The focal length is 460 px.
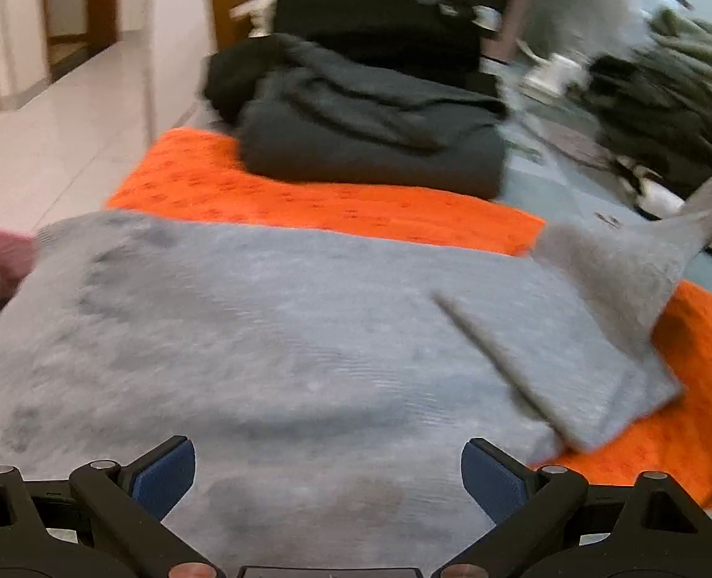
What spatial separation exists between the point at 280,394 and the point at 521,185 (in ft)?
1.105

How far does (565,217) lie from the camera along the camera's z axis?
16.08 inches

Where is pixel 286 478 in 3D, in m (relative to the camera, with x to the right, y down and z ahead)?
(-0.027, 0.074, 0.169)

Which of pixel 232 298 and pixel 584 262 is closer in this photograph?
pixel 232 298

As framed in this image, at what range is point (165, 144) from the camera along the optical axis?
35.4cm

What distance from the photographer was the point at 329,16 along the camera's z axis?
368 mm

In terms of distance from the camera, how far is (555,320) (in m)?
0.284

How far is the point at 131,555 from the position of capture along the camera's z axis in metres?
0.056

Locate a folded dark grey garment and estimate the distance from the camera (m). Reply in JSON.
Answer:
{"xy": [374, 142], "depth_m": 0.329}

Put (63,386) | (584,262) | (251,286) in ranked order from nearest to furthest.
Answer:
(63,386) → (251,286) → (584,262)

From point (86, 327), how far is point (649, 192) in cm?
53.9

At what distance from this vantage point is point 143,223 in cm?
25.7

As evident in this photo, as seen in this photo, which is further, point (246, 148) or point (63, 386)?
point (246, 148)

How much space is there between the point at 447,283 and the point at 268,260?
11.1 cm

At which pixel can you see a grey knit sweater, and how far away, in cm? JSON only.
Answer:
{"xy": [275, 334], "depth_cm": 23.0}

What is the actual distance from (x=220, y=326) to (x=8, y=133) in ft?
7.824

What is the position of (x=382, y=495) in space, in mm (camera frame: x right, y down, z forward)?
(11, 82, 172)

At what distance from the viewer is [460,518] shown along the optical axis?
17.2 centimetres

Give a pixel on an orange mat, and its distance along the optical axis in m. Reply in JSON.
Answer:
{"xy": [337, 198], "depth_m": 0.333}

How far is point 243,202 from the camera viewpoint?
0.313 m

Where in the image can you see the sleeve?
(640, 260)
